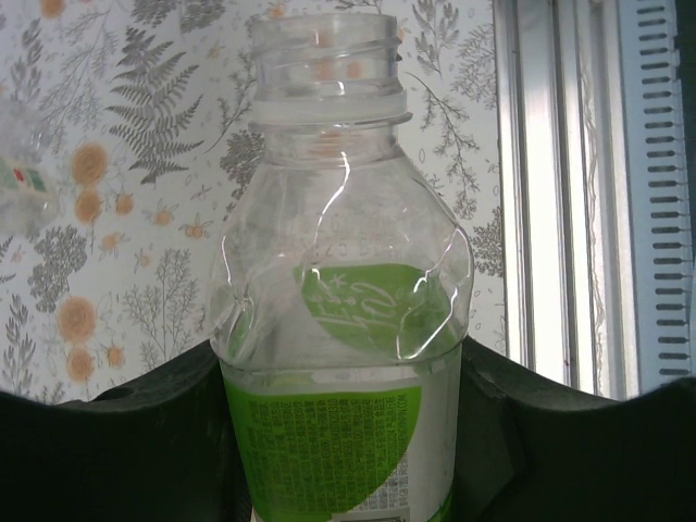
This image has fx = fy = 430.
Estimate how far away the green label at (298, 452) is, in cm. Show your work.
Physical size ≈ 3.4 cm
Edges: (240, 450), (402, 456)
Size in the image = sqrt((402 - 240)^2 + (456 - 450)^2) = 162 px
Depth = focal length * physical size / size in the image = 430 * 3.4 / 162 = 9.0 cm
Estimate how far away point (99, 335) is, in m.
0.387
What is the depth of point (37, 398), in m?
0.396
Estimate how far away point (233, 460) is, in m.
0.099
